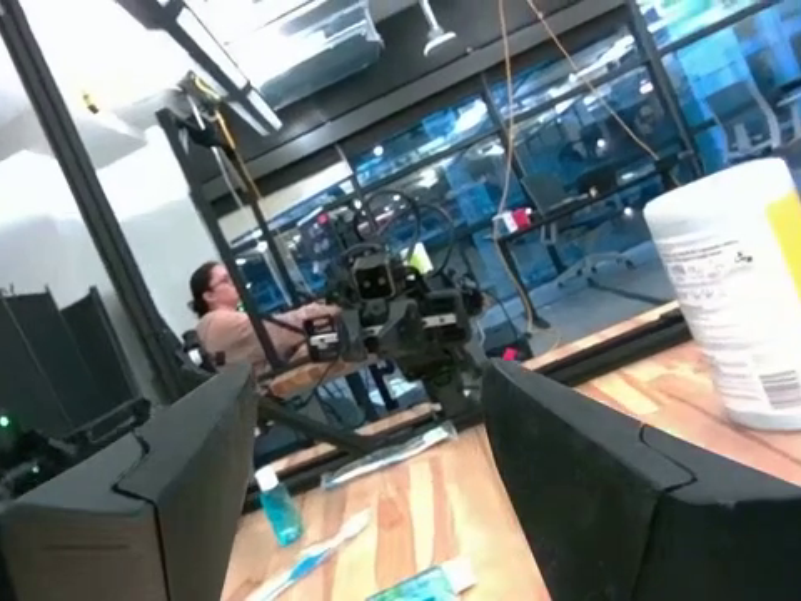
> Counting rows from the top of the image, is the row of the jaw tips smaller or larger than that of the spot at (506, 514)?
smaller
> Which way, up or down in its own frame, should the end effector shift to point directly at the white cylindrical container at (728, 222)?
down
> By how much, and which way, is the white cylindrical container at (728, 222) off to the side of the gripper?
right by 12.1 inches
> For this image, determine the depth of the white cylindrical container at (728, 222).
~16.8 inches
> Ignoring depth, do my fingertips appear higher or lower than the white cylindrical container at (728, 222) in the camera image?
lower
